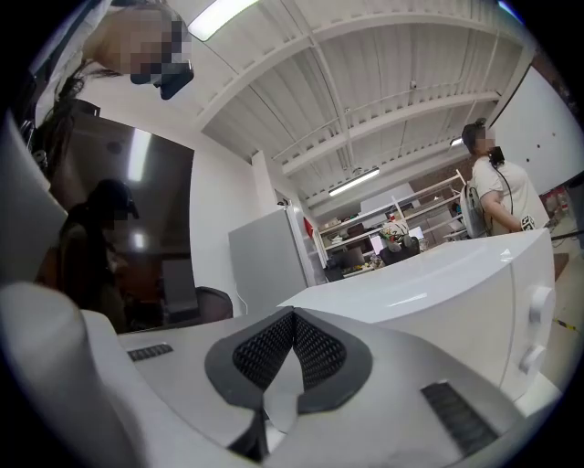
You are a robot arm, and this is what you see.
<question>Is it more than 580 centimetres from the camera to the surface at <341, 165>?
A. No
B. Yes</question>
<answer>A. No</answer>
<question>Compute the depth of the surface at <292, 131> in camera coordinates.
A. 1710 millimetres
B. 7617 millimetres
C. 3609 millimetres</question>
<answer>A. 1710 millimetres</answer>
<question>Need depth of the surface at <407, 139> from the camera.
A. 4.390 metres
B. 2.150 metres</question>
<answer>B. 2.150 metres</answer>
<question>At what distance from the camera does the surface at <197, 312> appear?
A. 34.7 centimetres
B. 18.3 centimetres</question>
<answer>A. 34.7 centimetres</answer>
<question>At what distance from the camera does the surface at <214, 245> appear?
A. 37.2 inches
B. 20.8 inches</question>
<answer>A. 37.2 inches</answer>
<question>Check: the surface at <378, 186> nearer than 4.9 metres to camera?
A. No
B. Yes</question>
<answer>B. Yes</answer>
